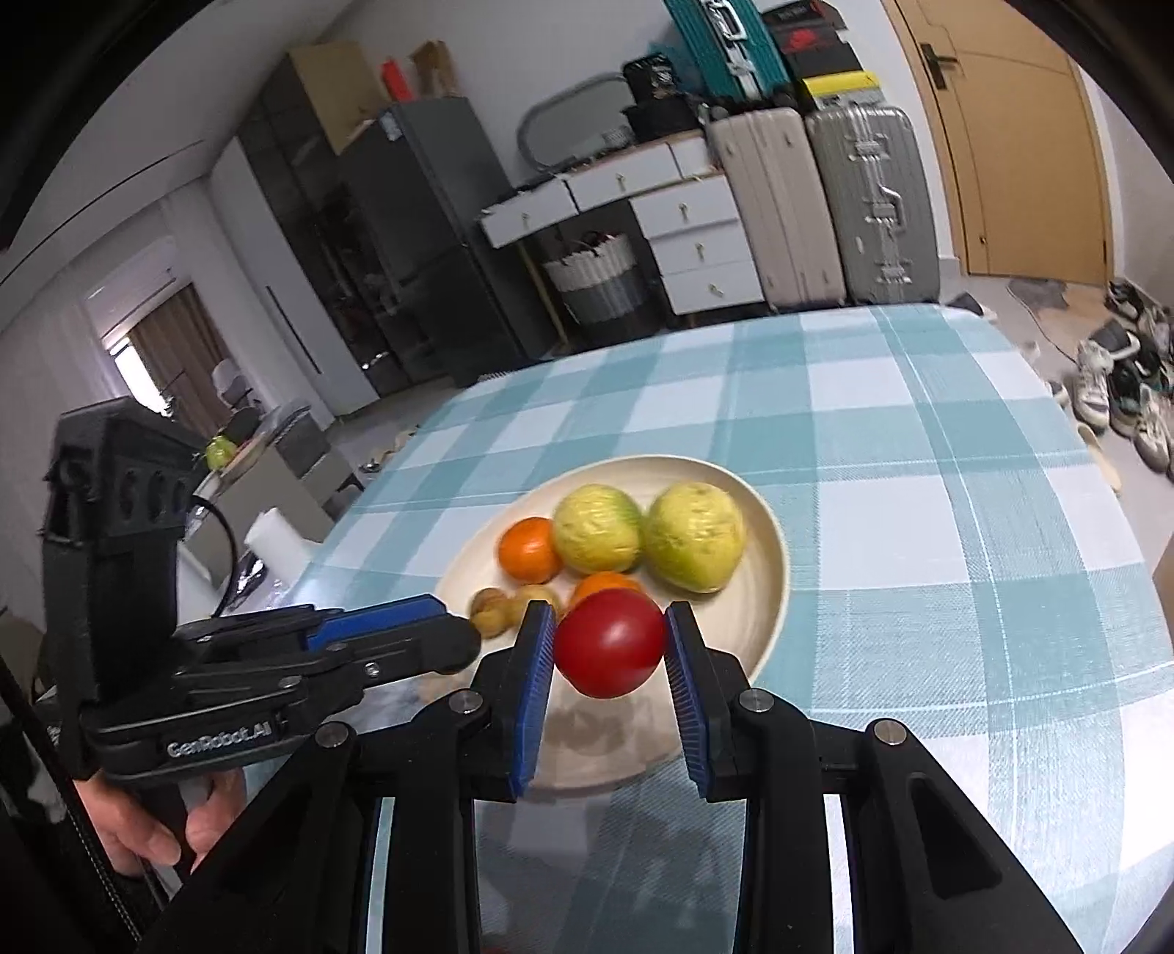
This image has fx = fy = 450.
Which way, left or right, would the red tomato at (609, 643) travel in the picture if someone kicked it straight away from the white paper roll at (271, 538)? right
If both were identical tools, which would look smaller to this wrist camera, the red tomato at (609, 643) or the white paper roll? the white paper roll
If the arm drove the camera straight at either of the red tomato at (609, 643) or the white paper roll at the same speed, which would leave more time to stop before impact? the white paper roll
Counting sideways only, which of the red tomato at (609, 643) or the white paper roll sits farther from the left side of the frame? the red tomato
